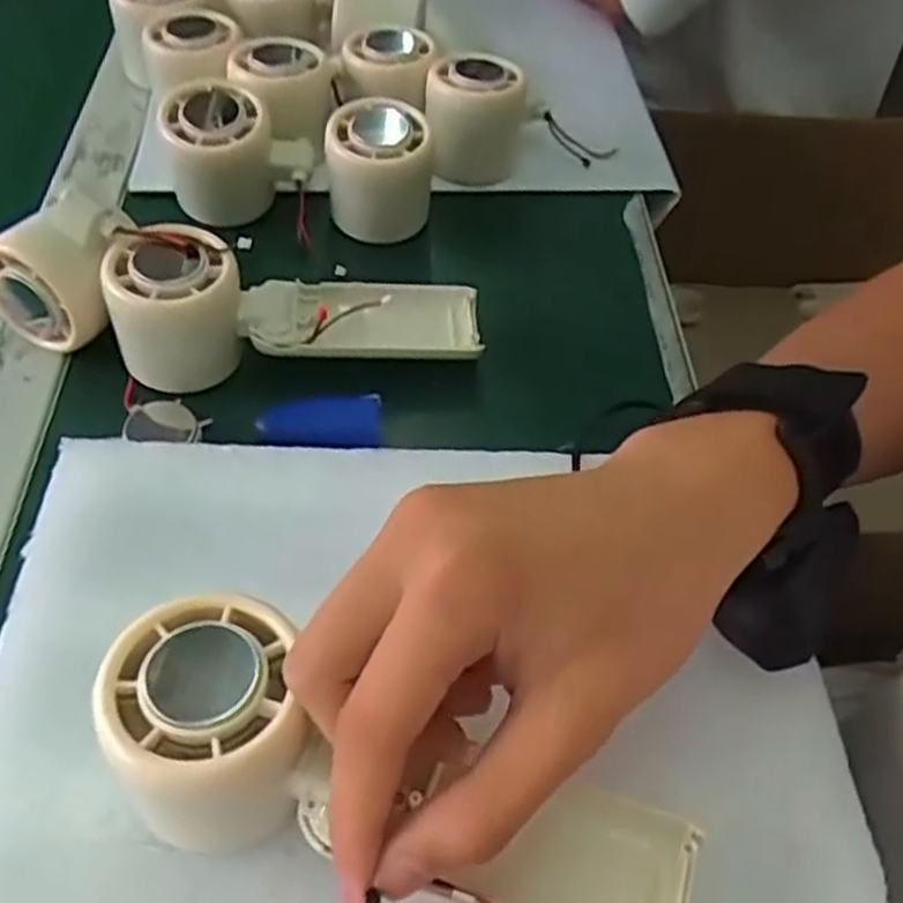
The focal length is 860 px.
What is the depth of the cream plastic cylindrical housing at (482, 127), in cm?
50.2
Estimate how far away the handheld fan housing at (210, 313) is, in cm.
39.3
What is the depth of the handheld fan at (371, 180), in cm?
46.3
